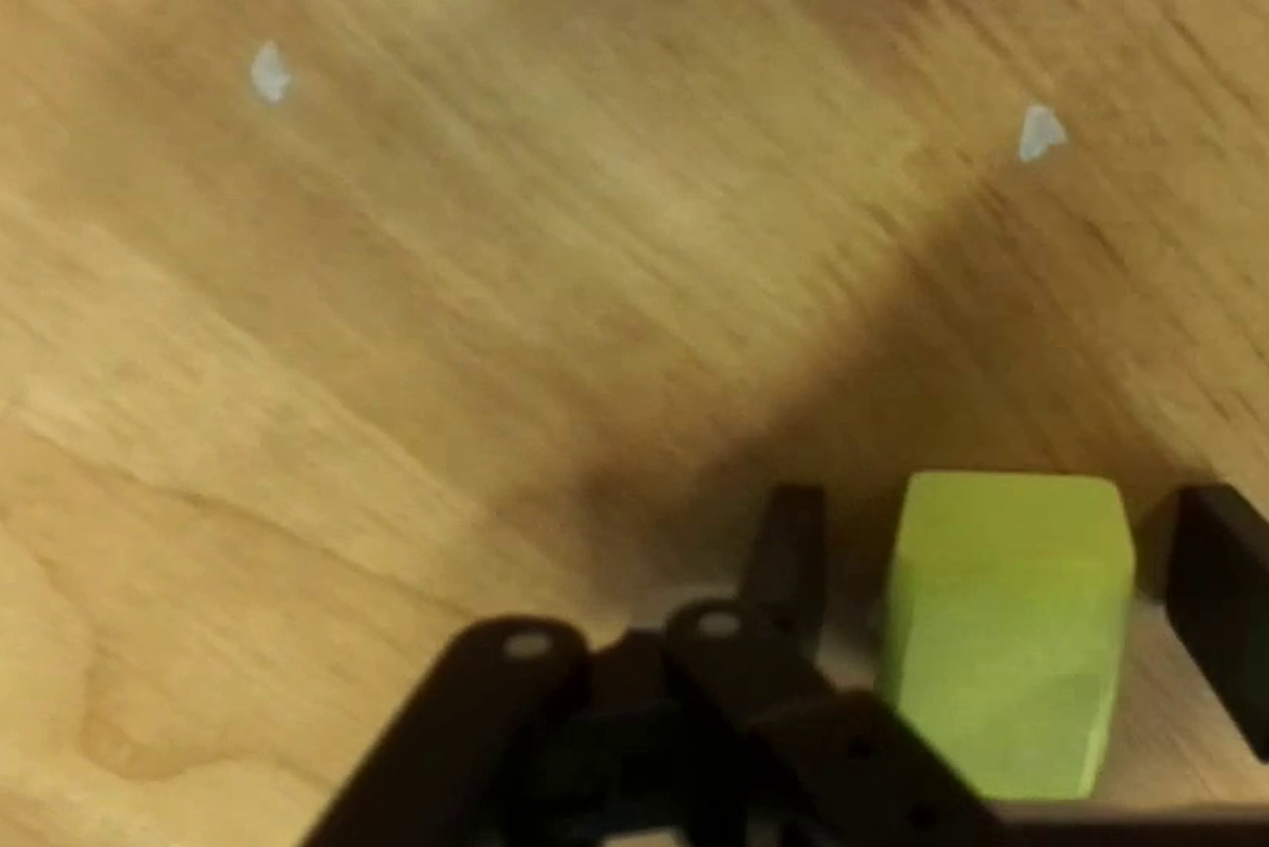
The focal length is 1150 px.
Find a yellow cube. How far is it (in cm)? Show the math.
Location: (1010, 634)
Opposite edges: (883, 625), (1125, 644)
Size in pixels = sqrt((1125 - 883)^2 + (644 - 625)^2) = 243 px
True size: about 3.0 cm
Depth = focal length * true size / size in pixels = 1150 * 3.0 / 243 = 14.2 cm
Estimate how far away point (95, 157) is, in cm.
14.1
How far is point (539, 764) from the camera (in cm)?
10.4
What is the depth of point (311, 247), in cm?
14.6
